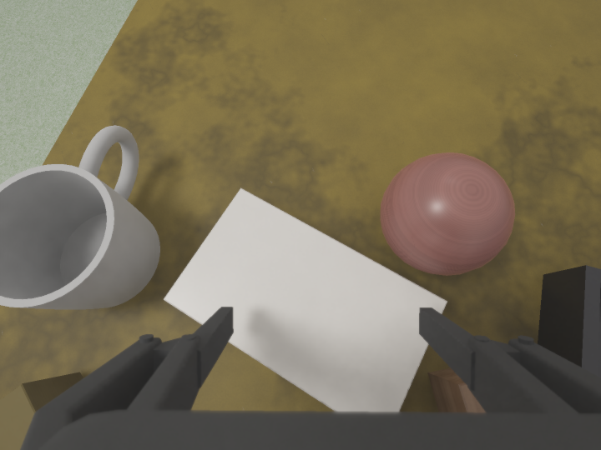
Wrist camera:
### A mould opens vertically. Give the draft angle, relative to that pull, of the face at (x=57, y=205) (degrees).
About 3 degrees

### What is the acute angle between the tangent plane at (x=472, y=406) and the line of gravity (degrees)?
About 89 degrees

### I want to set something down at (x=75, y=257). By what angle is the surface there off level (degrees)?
About 0 degrees

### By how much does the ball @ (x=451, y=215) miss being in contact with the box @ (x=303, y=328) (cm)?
About 0.8 centimetres

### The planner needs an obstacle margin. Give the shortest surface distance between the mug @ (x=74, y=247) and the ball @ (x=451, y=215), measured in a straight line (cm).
About 14.3 centimetres

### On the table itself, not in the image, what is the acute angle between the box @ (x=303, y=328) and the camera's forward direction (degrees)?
About 57 degrees

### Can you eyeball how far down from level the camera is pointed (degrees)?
About 72 degrees

